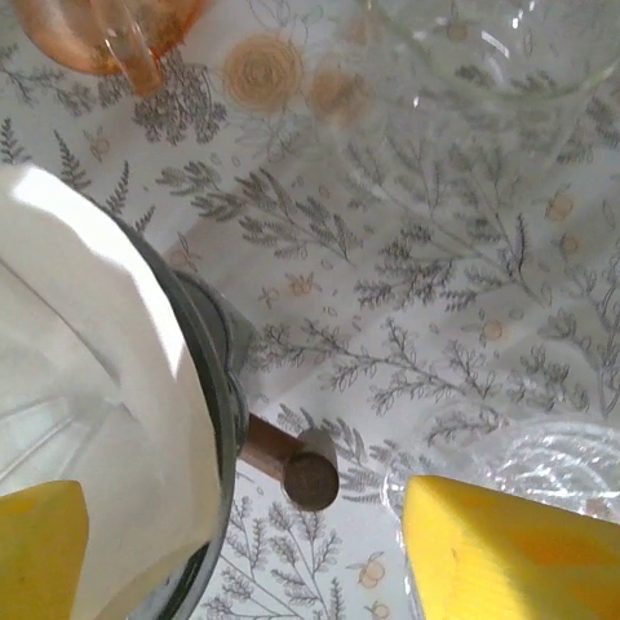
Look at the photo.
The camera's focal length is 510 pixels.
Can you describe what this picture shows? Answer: A close view from above of a tabletop with a leafy printed cloth, a round dark-rimmed container with a brown handle and a white paper-like liner, some clear glassware, an orange translucent vessel, and yellow gripper fingers at the bottom.
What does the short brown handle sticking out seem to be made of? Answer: It looks like it is made of wood.
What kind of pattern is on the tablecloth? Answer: It has a botanical print of grey leafy sprigs and ferns with small orange-tan flowers or fruits.
What's the approach distance from the fingertips to the filter at x=16, y=349 in metres? Answer: Approximately 0.043 m.
How far must the arm move sideways so the gripper is aligned with the filter at x=16, y=349 in metres? Answer: Left 0.058 m.
